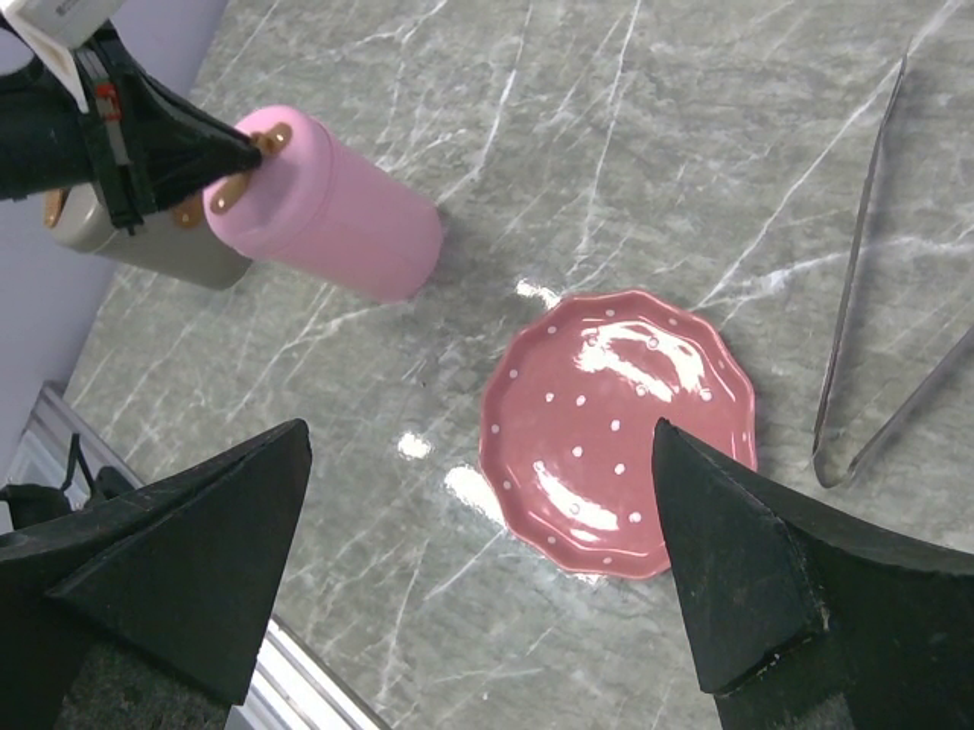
Prompt: How far is the pink speckled plate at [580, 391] in front of your fingers, counting only the gripper's forward direction? (Unit: meters)
Response: 0.182 meters in the pointing direction.

Prompt: Left or right of the gripper: the pink speckled plate?
Response: For the pink speckled plate, it's right.

